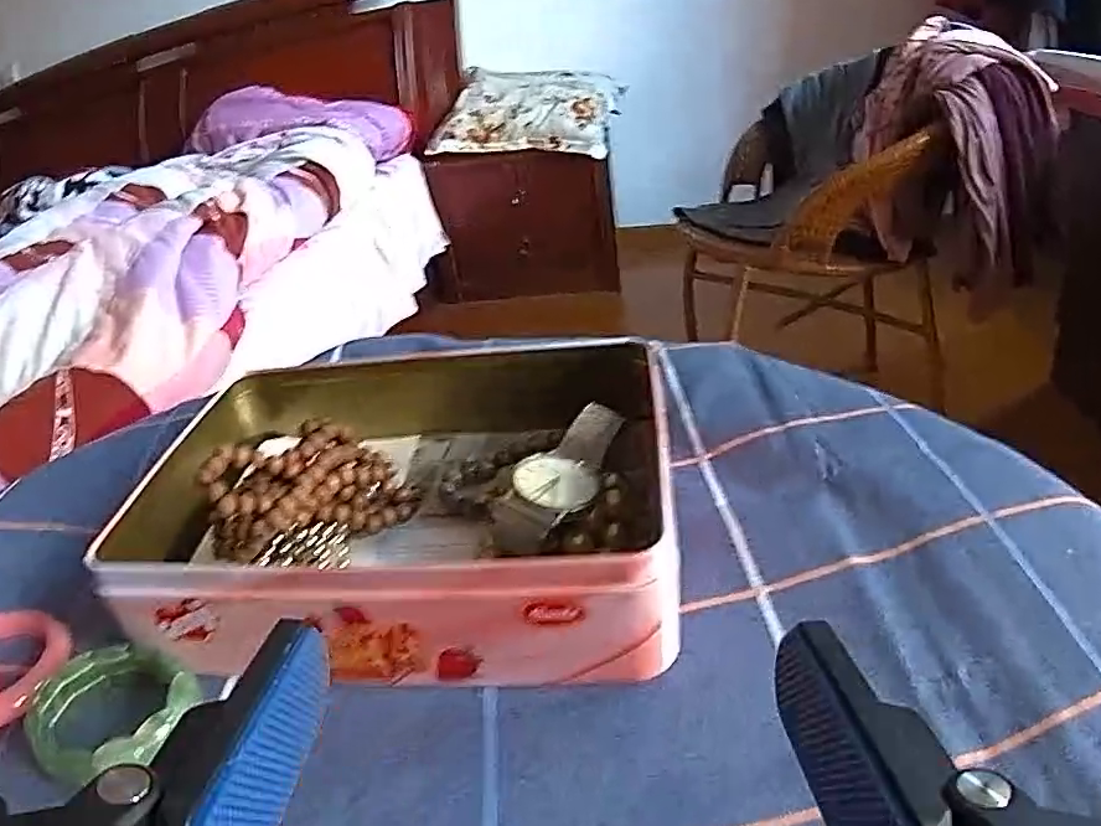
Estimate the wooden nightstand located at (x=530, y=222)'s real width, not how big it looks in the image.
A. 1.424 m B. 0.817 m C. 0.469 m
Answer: C.
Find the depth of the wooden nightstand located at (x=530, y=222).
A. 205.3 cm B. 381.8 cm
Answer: A.
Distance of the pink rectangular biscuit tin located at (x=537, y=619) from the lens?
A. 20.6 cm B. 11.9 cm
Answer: A.
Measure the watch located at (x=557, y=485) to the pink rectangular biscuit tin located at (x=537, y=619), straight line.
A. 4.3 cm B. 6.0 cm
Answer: B.
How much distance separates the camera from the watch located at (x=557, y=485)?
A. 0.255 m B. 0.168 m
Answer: A.
